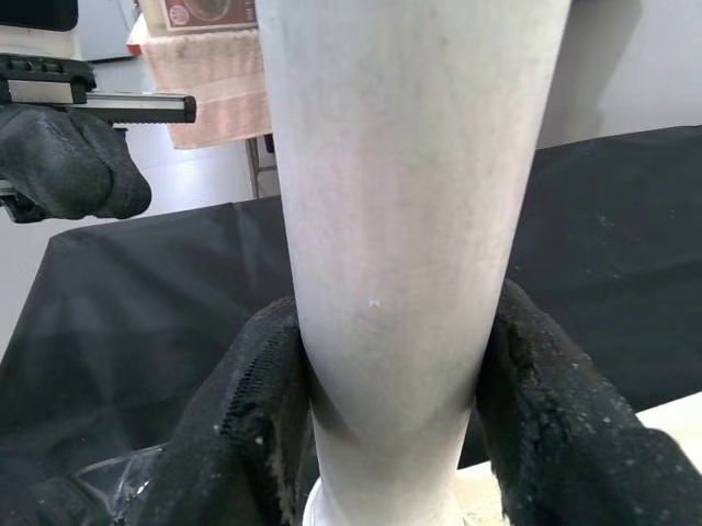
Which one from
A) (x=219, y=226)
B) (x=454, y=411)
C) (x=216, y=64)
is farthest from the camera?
(x=216, y=64)

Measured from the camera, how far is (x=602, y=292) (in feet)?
0.885

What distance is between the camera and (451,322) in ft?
0.203

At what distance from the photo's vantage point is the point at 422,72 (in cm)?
4.8

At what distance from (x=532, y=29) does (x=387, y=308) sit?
37 millimetres

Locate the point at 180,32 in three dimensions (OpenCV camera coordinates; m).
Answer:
(-0.264, -0.352, 0.685)

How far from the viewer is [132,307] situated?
26.7cm

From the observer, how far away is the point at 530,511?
0.063m

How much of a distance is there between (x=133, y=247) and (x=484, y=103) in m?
0.307

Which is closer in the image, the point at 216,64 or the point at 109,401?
the point at 109,401

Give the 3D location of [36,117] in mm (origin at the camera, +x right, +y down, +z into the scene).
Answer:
(-97, -44, 137)

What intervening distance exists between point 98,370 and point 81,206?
139mm

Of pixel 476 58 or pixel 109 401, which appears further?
pixel 109 401

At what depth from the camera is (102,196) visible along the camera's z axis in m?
0.130

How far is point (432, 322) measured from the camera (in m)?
0.061

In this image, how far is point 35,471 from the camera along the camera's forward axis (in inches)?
7.54

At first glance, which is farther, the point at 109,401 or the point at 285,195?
the point at 109,401

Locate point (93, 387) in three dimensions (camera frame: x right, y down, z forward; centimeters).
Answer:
(-13.1, 6.5, 22.6)

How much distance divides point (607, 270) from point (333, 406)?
0.270m

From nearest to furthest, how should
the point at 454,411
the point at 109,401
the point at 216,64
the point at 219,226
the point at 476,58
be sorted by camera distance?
the point at 476,58, the point at 454,411, the point at 109,401, the point at 219,226, the point at 216,64

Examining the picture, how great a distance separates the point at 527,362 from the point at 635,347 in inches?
8.33

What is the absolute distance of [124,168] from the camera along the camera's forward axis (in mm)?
137

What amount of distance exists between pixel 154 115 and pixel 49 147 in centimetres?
6.2
